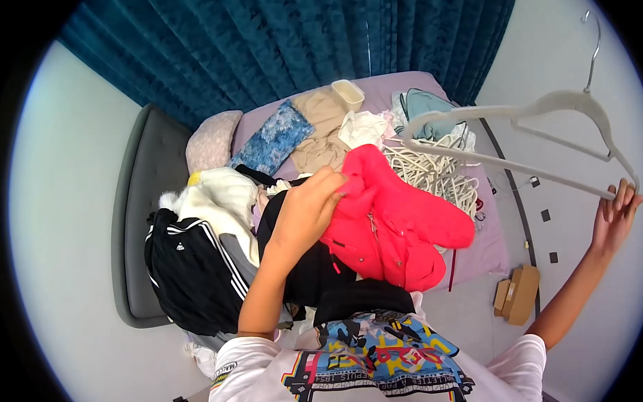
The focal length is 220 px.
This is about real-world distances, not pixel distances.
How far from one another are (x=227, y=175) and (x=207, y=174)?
0.166m

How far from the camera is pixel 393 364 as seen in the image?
0.684 feet

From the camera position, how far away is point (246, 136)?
5.125 feet

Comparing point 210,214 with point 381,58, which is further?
point 381,58

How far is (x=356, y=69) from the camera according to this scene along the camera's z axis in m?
1.398

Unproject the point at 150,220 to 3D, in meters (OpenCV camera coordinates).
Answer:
(-0.904, 0.091, 0.864)

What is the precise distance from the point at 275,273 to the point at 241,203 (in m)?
0.860

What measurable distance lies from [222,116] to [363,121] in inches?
43.17

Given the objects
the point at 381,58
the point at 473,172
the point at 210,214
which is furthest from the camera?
the point at 381,58

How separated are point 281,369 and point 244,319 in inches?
5.95

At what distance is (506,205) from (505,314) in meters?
0.930

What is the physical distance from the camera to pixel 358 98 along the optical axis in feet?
4.258

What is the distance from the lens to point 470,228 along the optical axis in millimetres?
710

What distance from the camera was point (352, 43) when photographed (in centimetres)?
113.8

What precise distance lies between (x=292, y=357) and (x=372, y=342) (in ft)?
0.415

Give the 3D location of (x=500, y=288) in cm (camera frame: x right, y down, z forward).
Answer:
(141.9, 69.8, 115.3)

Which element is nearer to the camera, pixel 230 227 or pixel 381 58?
pixel 230 227

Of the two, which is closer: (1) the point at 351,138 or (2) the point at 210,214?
(2) the point at 210,214

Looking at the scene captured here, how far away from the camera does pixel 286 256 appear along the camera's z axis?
288mm

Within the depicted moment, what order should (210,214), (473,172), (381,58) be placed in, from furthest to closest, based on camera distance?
(381,58), (473,172), (210,214)

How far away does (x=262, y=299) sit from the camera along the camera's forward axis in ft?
1.036

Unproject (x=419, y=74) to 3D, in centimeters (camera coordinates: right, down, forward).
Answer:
(74.8, -100.9, 135.2)

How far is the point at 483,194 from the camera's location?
1067mm
